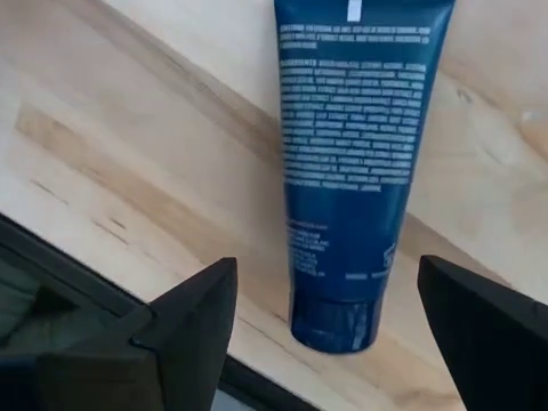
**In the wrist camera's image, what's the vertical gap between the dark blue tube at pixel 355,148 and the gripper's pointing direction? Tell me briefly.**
Estimate: 0.036 m up.

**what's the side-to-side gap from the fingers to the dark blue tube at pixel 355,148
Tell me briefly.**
It's 0.004 m right.

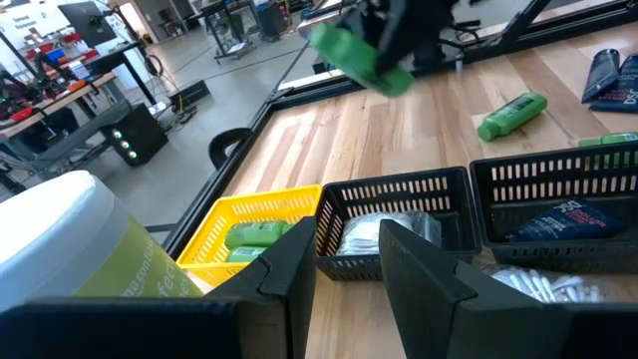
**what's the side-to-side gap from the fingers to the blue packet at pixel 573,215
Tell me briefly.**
It's 0.210 m right.

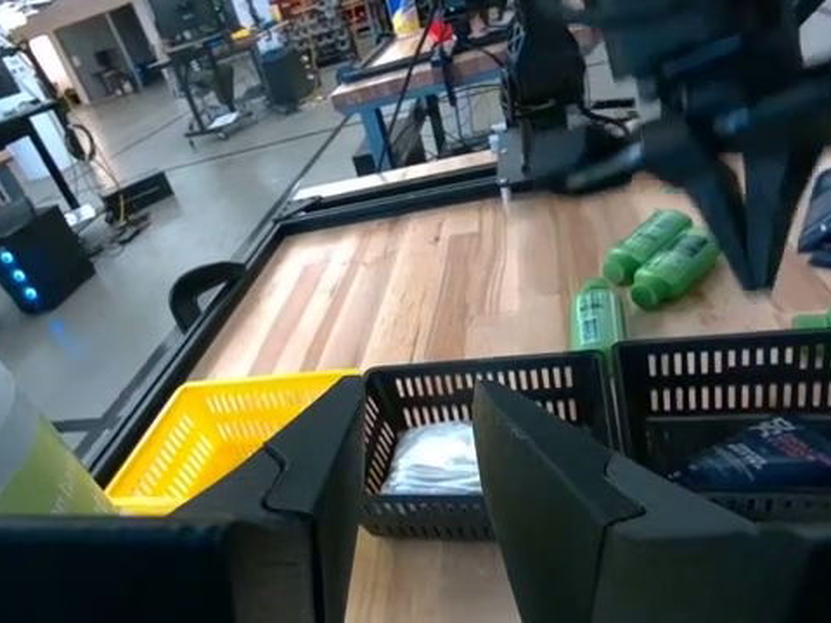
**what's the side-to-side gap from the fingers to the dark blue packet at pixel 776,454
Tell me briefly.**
It's 0.197 m right.

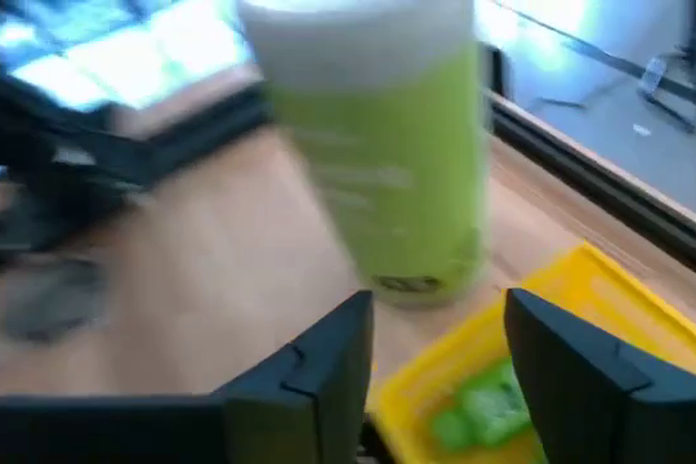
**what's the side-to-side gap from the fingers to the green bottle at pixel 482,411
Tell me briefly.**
It's 0.025 m right.

